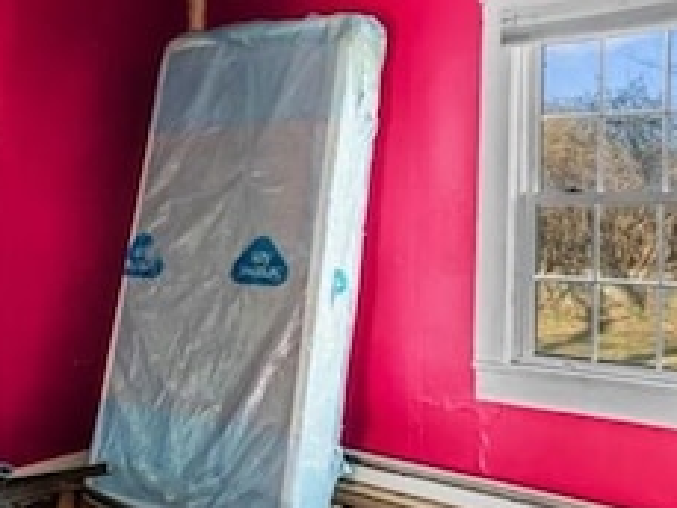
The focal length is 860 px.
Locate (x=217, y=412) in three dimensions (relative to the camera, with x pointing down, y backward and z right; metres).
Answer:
(0.59, -3.23, -0.47)

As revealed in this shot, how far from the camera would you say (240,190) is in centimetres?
338

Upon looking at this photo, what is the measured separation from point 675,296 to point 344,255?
1135 millimetres

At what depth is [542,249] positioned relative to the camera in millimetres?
3495

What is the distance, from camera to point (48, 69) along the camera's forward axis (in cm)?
350

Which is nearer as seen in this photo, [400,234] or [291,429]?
[291,429]

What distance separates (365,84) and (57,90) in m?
1.31

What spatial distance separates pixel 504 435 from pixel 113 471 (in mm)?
1505

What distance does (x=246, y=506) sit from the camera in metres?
3.09

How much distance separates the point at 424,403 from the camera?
11.9 ft

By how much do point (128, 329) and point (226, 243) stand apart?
0.58m

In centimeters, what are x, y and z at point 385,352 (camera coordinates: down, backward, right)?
(41, -371, 17)

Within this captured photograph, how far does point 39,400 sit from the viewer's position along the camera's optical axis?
3.53 metres

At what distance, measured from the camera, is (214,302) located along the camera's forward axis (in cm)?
335

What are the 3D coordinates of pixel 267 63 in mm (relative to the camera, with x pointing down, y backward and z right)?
(-761, -3417, -299)

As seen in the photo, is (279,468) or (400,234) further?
(400,234)

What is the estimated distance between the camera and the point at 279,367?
316cm

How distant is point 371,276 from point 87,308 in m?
1.27

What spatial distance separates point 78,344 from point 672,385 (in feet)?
7.59

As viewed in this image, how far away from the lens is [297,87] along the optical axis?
3.33 metres
